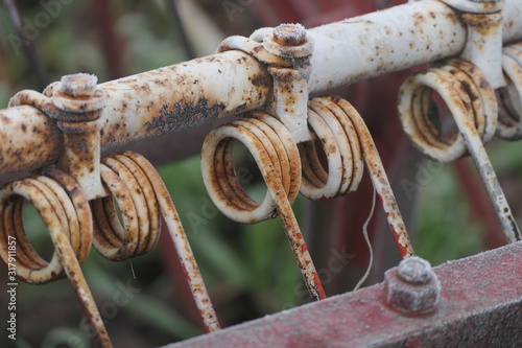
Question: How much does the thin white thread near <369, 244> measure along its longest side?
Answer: 0.072 m

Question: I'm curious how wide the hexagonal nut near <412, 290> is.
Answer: 0.035 m

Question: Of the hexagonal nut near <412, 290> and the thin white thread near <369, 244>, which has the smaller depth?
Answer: The hexagonal nut

